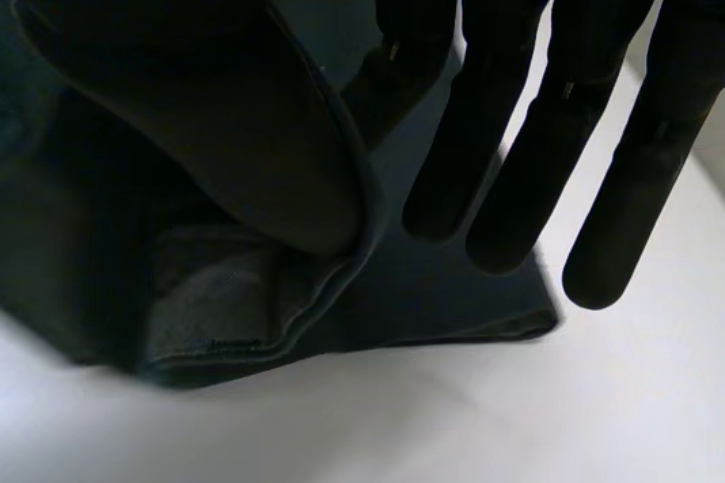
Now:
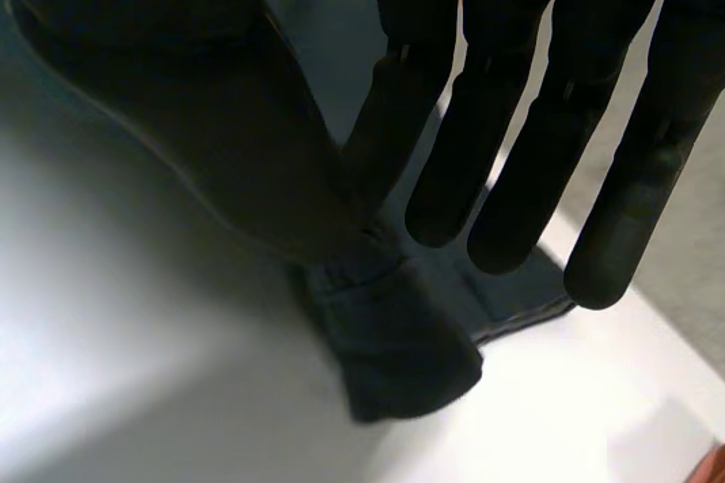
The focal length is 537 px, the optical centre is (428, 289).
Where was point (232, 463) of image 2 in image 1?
[330, 430]
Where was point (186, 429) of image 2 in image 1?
[298, 390]
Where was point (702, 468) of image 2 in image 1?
out of view
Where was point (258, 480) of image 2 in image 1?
[349, 452]
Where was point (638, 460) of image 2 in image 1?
out of view
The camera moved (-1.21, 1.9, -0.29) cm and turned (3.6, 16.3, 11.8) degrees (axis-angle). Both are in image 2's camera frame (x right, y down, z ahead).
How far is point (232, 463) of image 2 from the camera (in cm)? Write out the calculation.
Match in image 1: (330, 430)
Lens distortion: small
With the camera's turn undone = (330, 430) rotated by (-3.6, -16.3, -11.8) degrees = (196, 518)
Shift in y = 518 - 463 = 55 px
Pixels from centre = 518 - 289 = 229 px
Depth = (focal length * move down - pixels from centre * move ahead) / shift = (537 * 1.9 - 229 * (-0.29)) / 55 = (1020.3 - (-66.41)) / 55 = 1086.71 / 55 = 19.8 cm
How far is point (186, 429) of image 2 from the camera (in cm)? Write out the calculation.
Match in image 1: (298, 390)
Lens distortion: small
With the camera's turn undone = (298, 390) rotated by (-3.6, -16.3, -11.8) degrees = (148, 484)
Shift in y = 484 - 429 = 55 px
Pixels from centre = 484 - 289 = 195 px
Depth = (focal length * move down - pixels from centre * move ahead) / shift = (537 * 1.9 - 195 * (-0.29)) / 55 = (1020.3 - (-56.55)) / 55 = 1076.85 / 55 = 19.6 cm
